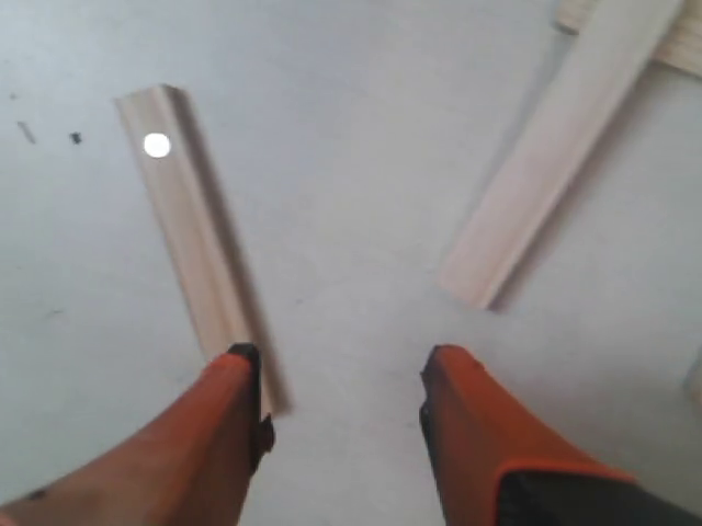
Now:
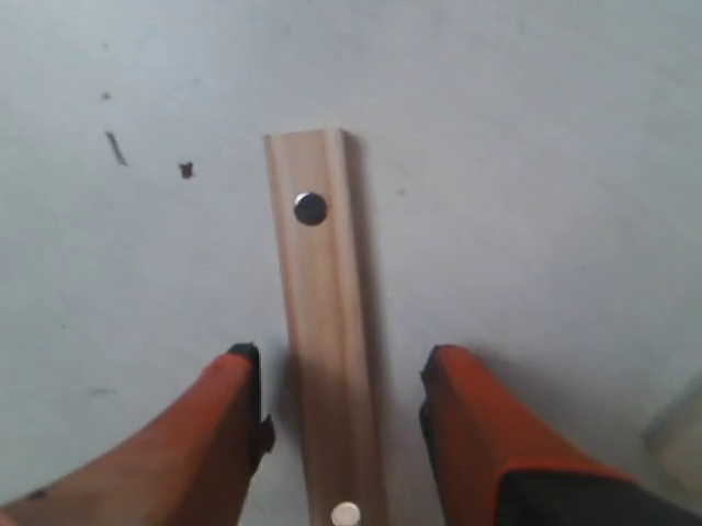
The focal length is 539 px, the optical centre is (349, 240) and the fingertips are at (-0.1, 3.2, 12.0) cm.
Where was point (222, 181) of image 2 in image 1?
[100, 141]
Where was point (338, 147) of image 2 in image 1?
[165, 99]
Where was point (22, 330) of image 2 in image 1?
out of view
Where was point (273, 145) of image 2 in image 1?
[122, 105]
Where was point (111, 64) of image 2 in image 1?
[13, 74]
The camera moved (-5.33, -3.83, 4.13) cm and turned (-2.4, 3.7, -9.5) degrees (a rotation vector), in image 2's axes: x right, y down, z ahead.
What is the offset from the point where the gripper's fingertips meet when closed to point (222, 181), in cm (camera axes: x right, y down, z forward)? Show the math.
In image 1: (100, 141)
Lens distortion: small
With the camera's turn undone = (100, 141) rotated by (2.4, -3.7, 9.5) degrees = (76, 69)
Parallax in x = 76 − 222 = -146 px
Pixels from centre = 76 − 349 = -273 px
Depth = (focal length × move right − pixels from centre × move ahead) / parallax = (539 × (-5.33) − (-273) × 4.13) / (-146) = (-2872.87 − (-1127.49)) / (-146) = -1745.38 / (-146) = 12.0 cm
Right of the camera = (x − centre x) × depth / focal length = (222 − 349) × 12.0 / 539 = -2.8 cm
Down from the camera = (y − centre y) × depth / focal length = (181 − 240) × 12.0 / 539 = -1.3 cm
From the fingertips = (right, down, depth) − fingertips = (-2.8, -1.3, 12.0) − (-0.1, 3.2, 12.0) = (-2.7, -4.5, 0.0) cm
Would closing now pinch that exact spot? no
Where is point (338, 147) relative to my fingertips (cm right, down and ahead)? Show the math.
In image 1: (165, 99)
Lens distortion: small
With the camera's turn undone = (165, 99) rotated by (2.4, -3.7, 9.5) degrees = (152, 38)
Parallax in x = 152 − 338 = -186 px
Pixels from centre = 152 − 349 = -197 px
Depth = (focal length × move right − pixels from centre × move ahead) / parallax = (539 × (-5.33) − (-197) × 4.13) / (-186) = (-2872.87 − (-813.61)) / (-186) = -2059.26 / (-186) = 11.1 cm
Right of the camera = (x − centre x) × depth / focal length = (338 − 349) × 11.1 / 539 = -0.2 cm
Down from the camera = (y − centre y) × depth / focal length = (147 − 240) × 11.1 / 539 = -1.9 cm
From the fingertips = (right, down, depth) − fingertips = (-0.2, -1.9, 11.1) − (-0.1, 3.2, 12.0) = (-0.1, -5.1, -0.9) cm
Would closing now pinch that exact spot? no
